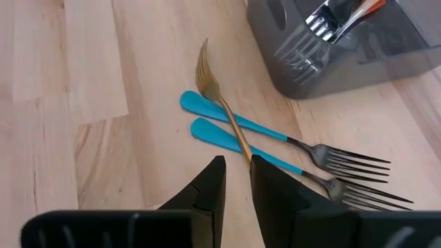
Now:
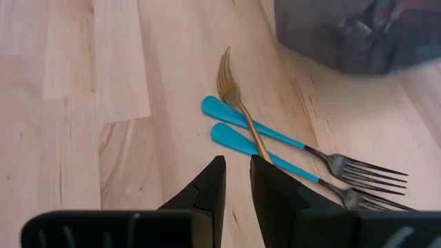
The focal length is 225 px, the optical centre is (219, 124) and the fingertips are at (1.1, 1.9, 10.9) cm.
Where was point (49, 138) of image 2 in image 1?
[21, 143]
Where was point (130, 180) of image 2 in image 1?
[109, 182]
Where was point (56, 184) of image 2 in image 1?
[31, 189]
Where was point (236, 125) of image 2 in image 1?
[216, 119]
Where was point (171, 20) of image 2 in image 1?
[147, 14]
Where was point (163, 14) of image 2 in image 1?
[138, 8]
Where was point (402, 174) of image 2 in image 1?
[385, 162]
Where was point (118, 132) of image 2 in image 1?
[95, 133]
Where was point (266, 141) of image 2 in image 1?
[248, 134]
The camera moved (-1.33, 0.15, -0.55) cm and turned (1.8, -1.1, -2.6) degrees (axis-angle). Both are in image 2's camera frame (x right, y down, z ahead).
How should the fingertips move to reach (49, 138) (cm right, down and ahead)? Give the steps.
In image 1: (21, 143)
Lens distortion: small
With the camera's turn undone = (21, 143) rotated by (-1.8, 1.1, 2.6) degrees = (27, 141)
Disparity in x = 27 - 49 = -22 px
Pixels from centre = 27 - 219 = -192 px
Depth = (focal length * move right - pixels from centre * move ahead) / disparity = (225 * (-1.33) - (-192) * (-0.55)) / (-22) = (-299.25 - 105.6) / (-22) = -404.85 / (-22) = 18.4 cm
Right of the camera ~ -14.1 cm
Down from the camera ~ 1.2 cm
Offset = (right, down, depth) - fingertips = (-14.1, 1.2, 18.4) - (1.1, 1.9, 10.9) = (-15.2, -0.7, 7.5) cm
Between the fingers? no
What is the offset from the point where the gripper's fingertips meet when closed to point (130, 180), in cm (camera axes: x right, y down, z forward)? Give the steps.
In image 1: (109, 182)
Lens distortion: small
With the camera's turn undone = (109, 182) rotated by (-1.8, 1.1, 2.6) degrees = (111, 184)
Disparity in x = 111 - 130 = -19 px
Pixels from centre = 111 - 219 = -108 px
Depth = (focal length * move right - pixels from centre * move ahead) / disparity = (225 * (-1.33) - (-108) * (-0.55)) / (-19) = (-299.25 - 59.4) / (-19) = -358.65 / (-19) = 18.9 cm
Right of the camera = (x - centre x) * depth / focal length = (130 - 219) * 18.9 / 225 = -7.5 cm
Down from the camera = (y - centre y) * depth / focal length = (180 - 124) * 18.9 / 225 = 4.7 cm
Offset = (right, down, depth) - fingertips = (-7.5, 4.7, 18.9) - (1.1, 1.9, 10.9) = (-8.6, 2.8, 8.0) cm
Between the fingers? no
